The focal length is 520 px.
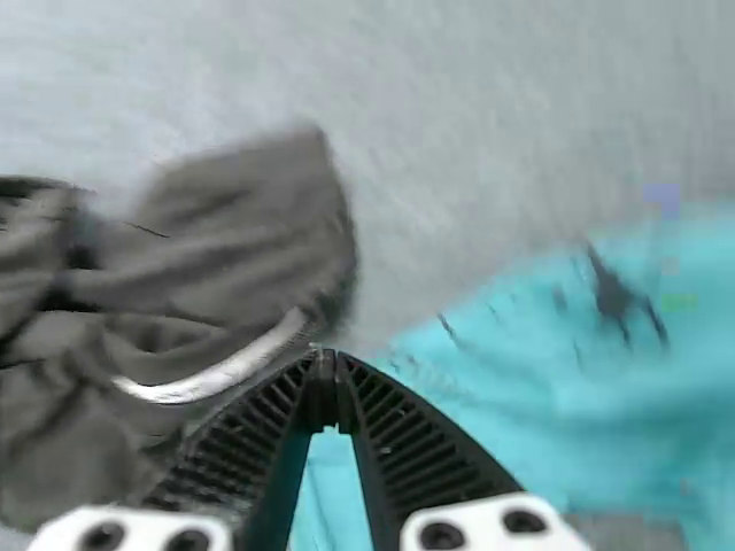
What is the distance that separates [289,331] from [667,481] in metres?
0.202

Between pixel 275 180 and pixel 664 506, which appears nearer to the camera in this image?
pixel 664 506

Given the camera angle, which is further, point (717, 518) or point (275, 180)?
point (275, 180)

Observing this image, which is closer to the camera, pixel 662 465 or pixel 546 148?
pixel 662 465

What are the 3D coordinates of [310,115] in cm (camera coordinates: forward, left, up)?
(32.9, 2.8, 9.7)

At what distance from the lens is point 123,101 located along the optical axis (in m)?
0.344

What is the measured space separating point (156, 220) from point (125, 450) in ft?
0.434

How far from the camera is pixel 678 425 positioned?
258 mm

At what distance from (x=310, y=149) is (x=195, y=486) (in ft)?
0.860

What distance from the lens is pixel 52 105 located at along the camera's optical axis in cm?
34.8

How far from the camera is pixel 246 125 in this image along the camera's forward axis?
1.086 feet

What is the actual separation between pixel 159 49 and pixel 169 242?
13.8cm

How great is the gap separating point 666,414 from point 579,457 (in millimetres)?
47

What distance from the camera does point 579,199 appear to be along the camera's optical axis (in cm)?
29.8

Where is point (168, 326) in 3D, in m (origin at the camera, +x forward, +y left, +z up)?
(0.282, 0.101, -0.031)

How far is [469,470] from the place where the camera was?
0.283 feet

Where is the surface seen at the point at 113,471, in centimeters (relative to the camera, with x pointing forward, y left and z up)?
(27.8, 12.9, -10.7)

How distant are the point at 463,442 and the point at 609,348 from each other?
208 millimetres

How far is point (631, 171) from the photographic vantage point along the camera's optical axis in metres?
0.299

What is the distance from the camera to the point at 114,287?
30.1 cm

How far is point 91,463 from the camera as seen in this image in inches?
11.04
